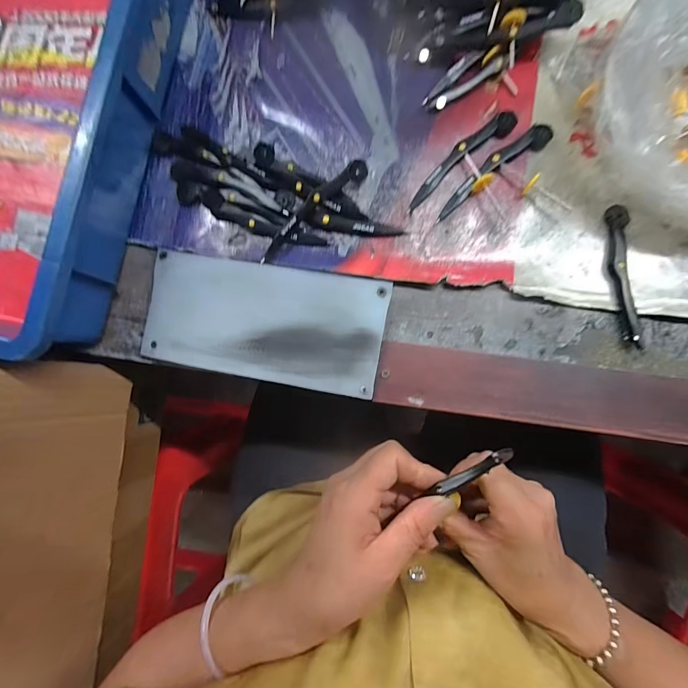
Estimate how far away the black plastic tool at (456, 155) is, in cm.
29.6
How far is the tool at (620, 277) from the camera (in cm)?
27.6
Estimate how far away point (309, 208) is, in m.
0.291
